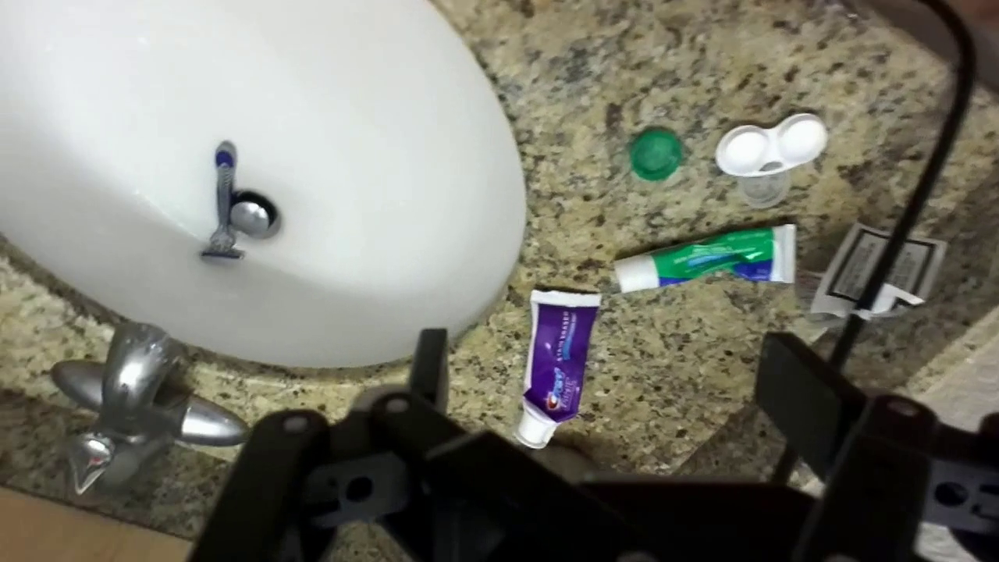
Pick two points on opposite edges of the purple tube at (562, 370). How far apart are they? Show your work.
True size ~ 4.2 cm
Endpoints: (528, 366), (584, 373)
Apparent size = sqrt((584 - 528)**2 + (373 - 366)**2) = 56 px
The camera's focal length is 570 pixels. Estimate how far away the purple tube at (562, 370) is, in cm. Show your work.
Depth = focal length * true size / apparent size = 570 * 4.2 / 56 = 42.8 cm
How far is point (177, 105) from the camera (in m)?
0.435
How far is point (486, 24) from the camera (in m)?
0.320
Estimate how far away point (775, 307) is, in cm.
41.8
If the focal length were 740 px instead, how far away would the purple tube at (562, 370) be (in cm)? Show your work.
Depth = focal length * true size / apparent size = 740 * 4.2 / 56 = 55.5 cm
